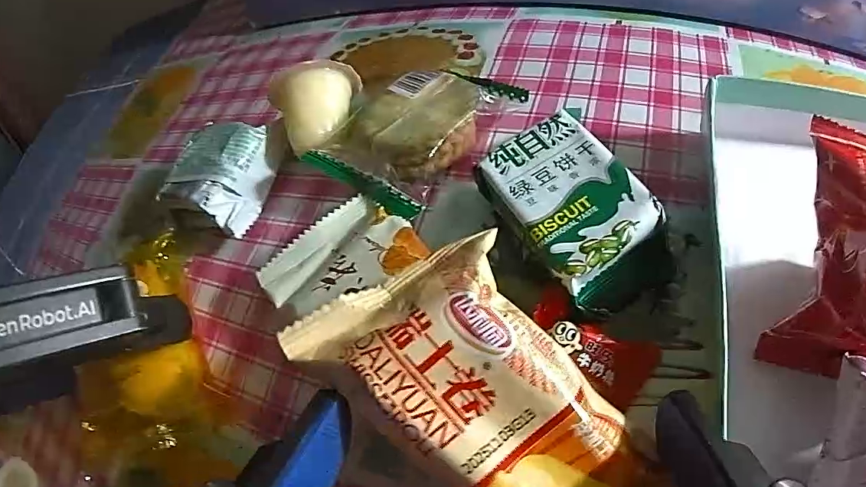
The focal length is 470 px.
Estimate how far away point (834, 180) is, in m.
0.11
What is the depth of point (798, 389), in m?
0.12
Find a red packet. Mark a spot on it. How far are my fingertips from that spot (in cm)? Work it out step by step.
Where the fingertips would meet: pixel (502, 395), depth ≈ 12.9 cm
Red packet: pixel (612, 364), depth ≈ 13.5 cm
Forward = object depth - fingertip depth = 13.5 - 12.9 = 0.6 cm
Right of the fingertips ≈ 3.3 cm
Down from the fingertips ≈ -0.7 cm
Distance = √(forward² + right² + down²) = √(0.6² + 3.3² + (-0.7)²) = 3.4 cm
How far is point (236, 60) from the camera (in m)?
0.29
